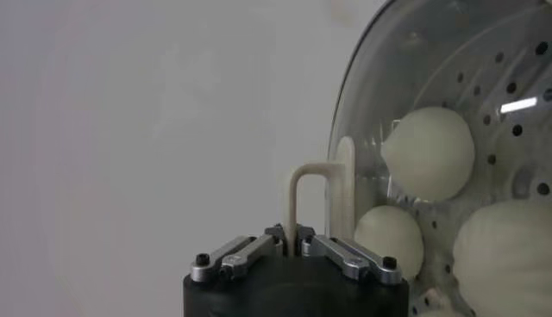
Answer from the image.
The camera is separated from point (174, 85) by 19.8 inches.
The camera is separated from point (185, 224) by 19.3 inches.
The camera is separated from point (239, 14) by 20.3 inches.
The camera is separated from point (173, 257) by 19.1 inches.
The camera is separated from point (196, 244) by 19.2 inches.
